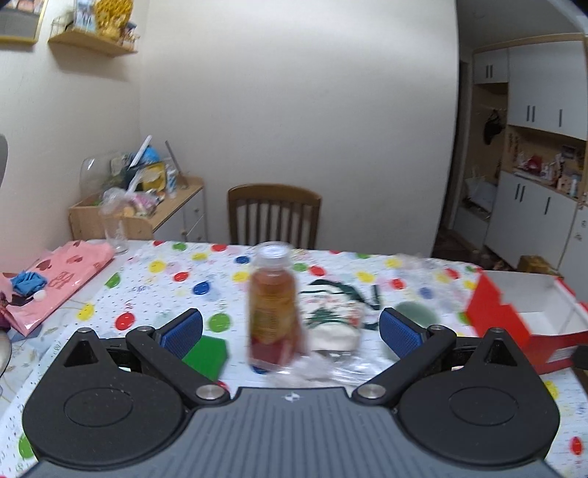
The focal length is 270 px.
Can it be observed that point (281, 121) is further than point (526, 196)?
No

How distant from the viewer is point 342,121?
3.925ft

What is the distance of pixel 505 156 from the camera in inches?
77.84

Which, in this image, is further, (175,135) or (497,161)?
(497,161)

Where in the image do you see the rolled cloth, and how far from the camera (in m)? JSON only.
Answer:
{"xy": [331, 320], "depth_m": 0.398}

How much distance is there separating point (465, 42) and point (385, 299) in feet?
10.740

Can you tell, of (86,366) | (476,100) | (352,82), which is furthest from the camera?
(476,100)

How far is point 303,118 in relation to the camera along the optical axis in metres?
1.188

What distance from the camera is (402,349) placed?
11.0 centimetres

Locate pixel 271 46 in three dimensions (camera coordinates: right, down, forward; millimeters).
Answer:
(-90, -922, 1033)

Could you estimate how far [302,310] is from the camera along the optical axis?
1.551 ft

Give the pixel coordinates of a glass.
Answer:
(114, 232)

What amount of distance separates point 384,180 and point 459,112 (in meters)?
2.282

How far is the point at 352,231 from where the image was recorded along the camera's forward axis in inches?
56.30

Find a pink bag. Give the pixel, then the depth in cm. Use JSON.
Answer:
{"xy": [59, 272], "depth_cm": 51.9}

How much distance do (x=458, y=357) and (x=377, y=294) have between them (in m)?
0.507

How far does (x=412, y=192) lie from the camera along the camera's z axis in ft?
4.407

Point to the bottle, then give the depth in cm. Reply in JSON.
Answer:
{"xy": [272, 305], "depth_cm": 32.3}

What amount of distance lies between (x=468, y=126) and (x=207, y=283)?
3233mm

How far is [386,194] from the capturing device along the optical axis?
1.349 metres

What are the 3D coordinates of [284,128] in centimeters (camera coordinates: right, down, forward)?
(-2.9, -54.4, 120.7)
